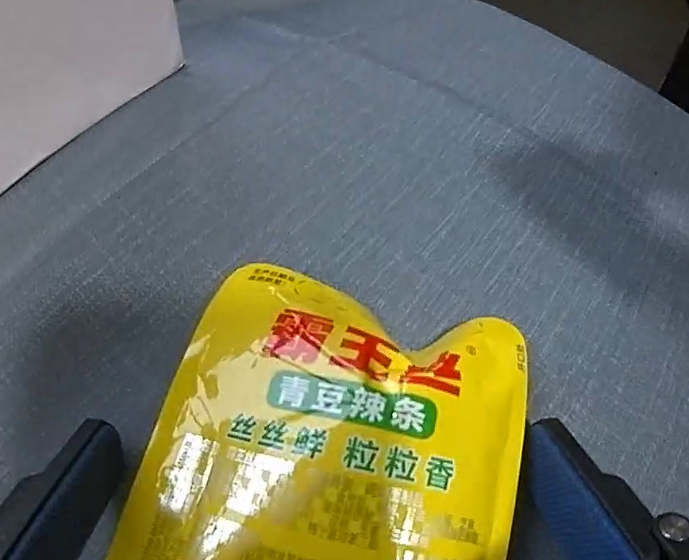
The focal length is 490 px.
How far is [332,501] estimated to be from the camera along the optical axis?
0.090m

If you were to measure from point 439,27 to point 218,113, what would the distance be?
0.131 metres

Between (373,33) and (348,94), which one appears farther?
(373,33)

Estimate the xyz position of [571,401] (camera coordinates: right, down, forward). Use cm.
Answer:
(6.3, 3.3, 12.1)

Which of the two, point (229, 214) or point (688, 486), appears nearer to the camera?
point (688, 486)

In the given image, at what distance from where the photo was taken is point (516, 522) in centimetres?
10.3

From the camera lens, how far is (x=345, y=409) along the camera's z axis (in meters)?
0.099

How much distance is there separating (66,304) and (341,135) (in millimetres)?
113

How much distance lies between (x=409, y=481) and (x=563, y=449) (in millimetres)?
34

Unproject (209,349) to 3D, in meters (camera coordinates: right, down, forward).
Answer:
(-0.032, 0.017, 0.113)

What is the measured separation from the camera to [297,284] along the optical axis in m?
0.127

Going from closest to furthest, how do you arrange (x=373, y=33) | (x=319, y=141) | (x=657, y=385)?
1. (x=657, y=385)
2. (x=319, y=141)
3. (x=373, y=33)

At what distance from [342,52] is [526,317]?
14.9cm

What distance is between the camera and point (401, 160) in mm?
169

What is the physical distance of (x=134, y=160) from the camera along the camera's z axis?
0.167m

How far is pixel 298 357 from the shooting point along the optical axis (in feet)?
0.353

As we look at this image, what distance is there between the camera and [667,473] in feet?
0.356

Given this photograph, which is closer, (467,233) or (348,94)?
(467,233)

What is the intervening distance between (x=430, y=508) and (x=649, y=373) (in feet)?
0.280

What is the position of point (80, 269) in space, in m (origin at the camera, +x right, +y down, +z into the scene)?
(-0.083, -0.003, 0.139)

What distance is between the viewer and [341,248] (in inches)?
5.76

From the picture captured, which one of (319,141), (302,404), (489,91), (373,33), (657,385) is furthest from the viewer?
(373,33)

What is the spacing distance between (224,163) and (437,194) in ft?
0.246
